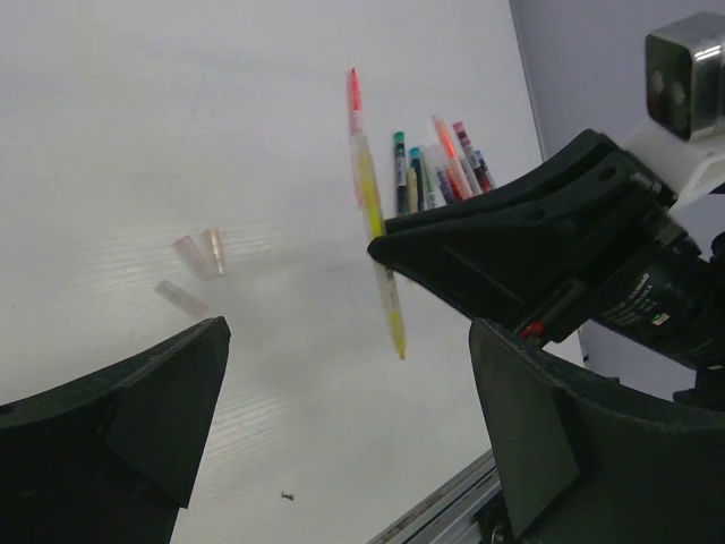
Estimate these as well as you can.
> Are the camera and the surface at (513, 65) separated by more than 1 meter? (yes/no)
No
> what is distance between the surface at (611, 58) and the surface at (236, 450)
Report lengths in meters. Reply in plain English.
Around 0.711 meters, point to point.
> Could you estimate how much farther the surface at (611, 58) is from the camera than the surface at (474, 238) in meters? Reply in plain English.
Around 0.431 meters deeper.
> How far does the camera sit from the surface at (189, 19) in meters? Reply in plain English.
Estimated at 0.320 meters.
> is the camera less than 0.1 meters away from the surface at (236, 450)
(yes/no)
No
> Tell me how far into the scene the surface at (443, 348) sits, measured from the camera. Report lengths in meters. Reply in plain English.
Somewhere near 0.461 meters.
